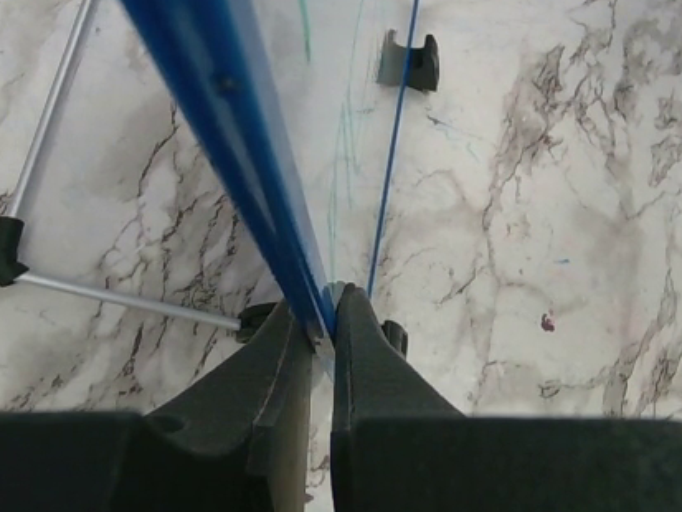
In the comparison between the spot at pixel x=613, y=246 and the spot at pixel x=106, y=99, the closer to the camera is the spot at pixel x=106, y=99.
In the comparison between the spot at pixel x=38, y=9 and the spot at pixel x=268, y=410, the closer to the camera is the spot at pixel x=268, y=410.
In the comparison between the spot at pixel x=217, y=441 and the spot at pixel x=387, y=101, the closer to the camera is the spot at pixel x=217, y=441.
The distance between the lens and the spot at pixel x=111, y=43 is 283 mm.
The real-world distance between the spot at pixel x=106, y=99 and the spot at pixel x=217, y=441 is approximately 245 mm.
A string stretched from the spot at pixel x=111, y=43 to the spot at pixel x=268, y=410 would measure 250 mm.
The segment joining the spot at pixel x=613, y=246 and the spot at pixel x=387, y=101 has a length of 155 mm.
